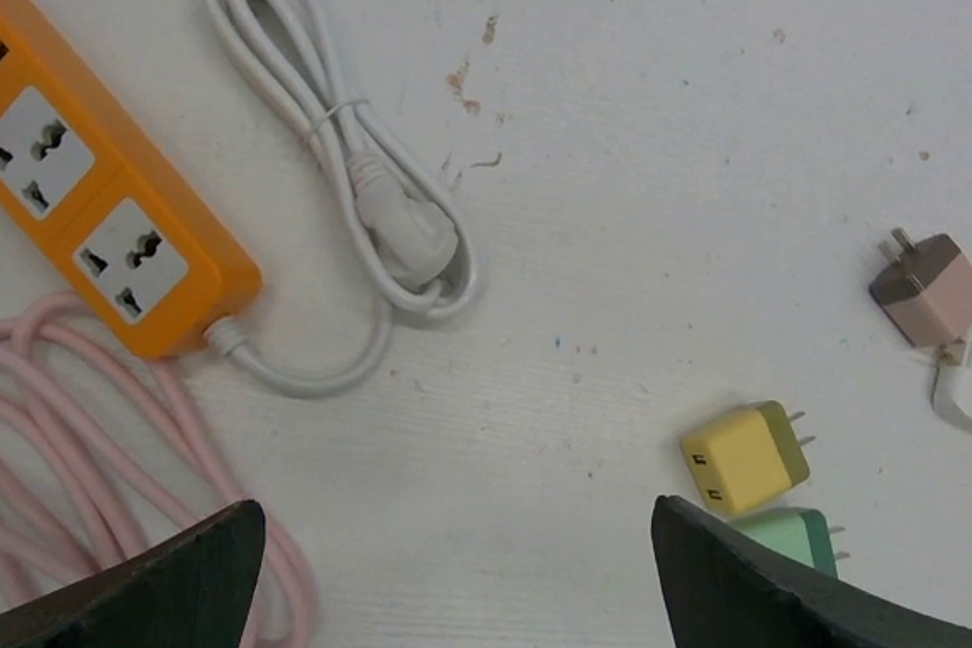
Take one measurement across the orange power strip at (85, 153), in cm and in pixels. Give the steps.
True size ≈ 5.5 cm
Endpoints: (12, 217), (127, 117)
Size in pixels = √((127 − 12)² + (217 − 117)²) = 152 px
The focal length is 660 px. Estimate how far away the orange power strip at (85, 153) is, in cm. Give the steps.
Distance from the camera = focal length × true size ÷ size in pixels = 660 × 5.5 ÷ 152 = 23.9 cm
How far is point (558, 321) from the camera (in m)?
0.311
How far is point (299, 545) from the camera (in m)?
0.276
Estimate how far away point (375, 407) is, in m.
0.288
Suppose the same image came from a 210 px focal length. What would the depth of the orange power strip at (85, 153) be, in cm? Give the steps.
Distance from the camera = focal length × true size ÷ size in pixels = 210 × 5.5 ÷ 152 = 7.6 cm
